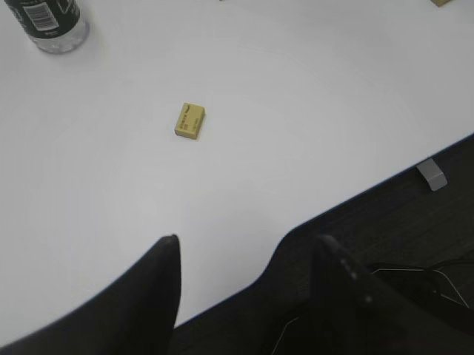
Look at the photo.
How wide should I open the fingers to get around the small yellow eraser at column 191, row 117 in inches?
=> 0.9 inches
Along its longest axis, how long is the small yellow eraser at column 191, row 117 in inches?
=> 1.3 inches
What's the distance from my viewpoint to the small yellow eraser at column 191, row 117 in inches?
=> 13.9 inches
